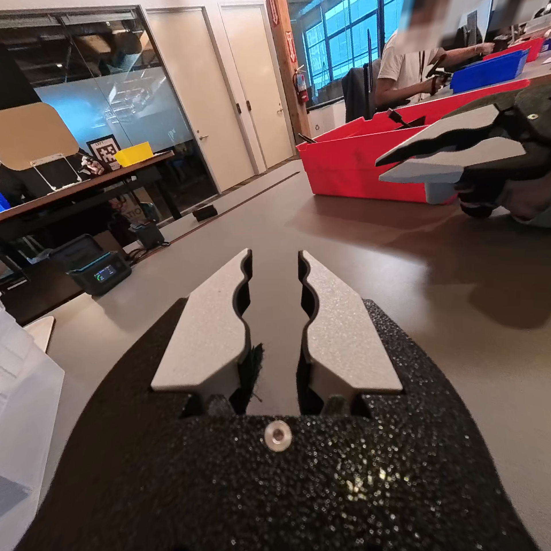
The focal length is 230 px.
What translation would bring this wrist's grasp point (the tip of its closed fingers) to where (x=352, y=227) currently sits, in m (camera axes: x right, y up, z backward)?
(0.115, 0.056, -0.194)

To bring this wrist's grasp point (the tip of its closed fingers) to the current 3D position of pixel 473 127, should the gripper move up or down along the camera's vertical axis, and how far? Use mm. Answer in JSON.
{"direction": "up", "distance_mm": 114}

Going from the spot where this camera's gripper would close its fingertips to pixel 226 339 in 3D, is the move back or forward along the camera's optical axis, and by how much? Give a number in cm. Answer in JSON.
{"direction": "back", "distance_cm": 7.6}

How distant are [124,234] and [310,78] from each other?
4.910 metres

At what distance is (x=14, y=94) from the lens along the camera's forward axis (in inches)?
42.06

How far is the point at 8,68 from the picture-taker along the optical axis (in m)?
1.001

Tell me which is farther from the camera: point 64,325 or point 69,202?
point 69,202

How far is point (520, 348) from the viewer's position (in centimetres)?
15.1

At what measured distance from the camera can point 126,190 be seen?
1.503 meters

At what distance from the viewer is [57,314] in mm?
393

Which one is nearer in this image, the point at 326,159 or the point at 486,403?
the point at 486,403

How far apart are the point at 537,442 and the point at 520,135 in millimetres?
229

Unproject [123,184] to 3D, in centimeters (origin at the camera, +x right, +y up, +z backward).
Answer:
(-97.3, 58.7, -148.4)

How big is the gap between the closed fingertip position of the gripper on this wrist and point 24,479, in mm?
232

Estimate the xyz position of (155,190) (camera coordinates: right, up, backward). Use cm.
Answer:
(-190.2, 134.3, -366.0)

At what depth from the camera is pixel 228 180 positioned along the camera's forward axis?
4323 millimetres

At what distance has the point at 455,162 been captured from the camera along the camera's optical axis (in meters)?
0.193

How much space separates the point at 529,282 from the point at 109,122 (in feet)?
13.966

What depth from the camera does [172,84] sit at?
10.971 feet

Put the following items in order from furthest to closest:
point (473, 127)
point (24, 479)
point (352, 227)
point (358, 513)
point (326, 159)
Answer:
point (326, 159), point (352, 227), point (473, 127), point (24, 479), point (358, 513)

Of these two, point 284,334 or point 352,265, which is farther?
point 352,265

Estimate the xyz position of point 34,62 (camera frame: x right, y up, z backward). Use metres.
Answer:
(-2.650, 2.338, -2.537)

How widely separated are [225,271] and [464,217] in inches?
12.60

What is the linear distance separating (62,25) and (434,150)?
4404 millimetres

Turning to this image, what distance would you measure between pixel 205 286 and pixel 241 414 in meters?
0.118

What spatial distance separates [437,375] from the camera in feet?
0.217

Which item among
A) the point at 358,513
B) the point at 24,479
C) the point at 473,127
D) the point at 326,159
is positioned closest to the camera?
the point at 358,513
